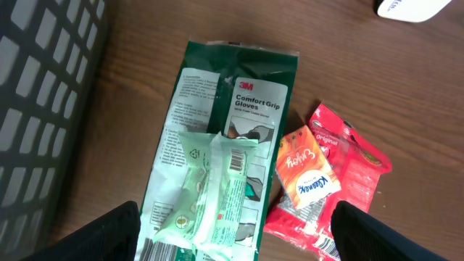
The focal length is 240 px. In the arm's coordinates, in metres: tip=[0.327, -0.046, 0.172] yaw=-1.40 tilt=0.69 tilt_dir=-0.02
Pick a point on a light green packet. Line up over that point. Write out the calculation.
Light green packet: at (200, 225)
Spot straight below the gripper: (210, 196)
Offset right in the picture ≈ -0.009 m
Offset up in the picture ≈ -0.026 m
Picture right, in the arm's axes = (cos(yaw), sin(yaw)) = (cos(-1.40), sin(-1.40)) = (0.170, -0.985)
Picture up, in the arm's axes = (-sin(yaw), cos(yaw)) = (0.985, 0.170)
Move = offset right · picture right + offset up · picture up = -0.009 · (0.170, -0.985) + (-0.026) · (0.985, 0.170) = (-0.027, 0.004) m
Target = tip + move = (0.327, -0.046) + (-0.027, 0.004) = (0.300, -0.042) m
Length of the move = √((-0.027)² + 0.004²) = 0.027 m
Lined up before the move (within 0.02 m)? 0.027 ≥ 0.02, so no
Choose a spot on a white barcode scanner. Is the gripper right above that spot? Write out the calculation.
White barcode scanner: at (415, 11)
Spot straight below the gripper: (210, 196)
Offset right in the picture ≈ 0.282 m
Offset up in the picture ≈ 0.255 m
Picture right, in the arm's axes = (cos(yaw), sin(yaw)) = (cos(-1.40), sin(-1.40)) = (0.170, -0.985)
Picture up, in the arm's axes = (-sin(yaw), cos(yaw)) = (0.985, 0.170)
Move = offset right · picture right + offset up · picture up = 0.282 · (0.170, -0.985) + 0.255 · (0.985, 0.170) = (0.299, -0.234) m
Target = tip + move = (0.327, -0.046) + (0.299, -0.234) = (0.626, -0.280) m
Length of the move = √(0.299² + (-0.234)²) = 0.380 m
Lined up (within 0.02 m)? 0.380 ≥ 0.02, so no
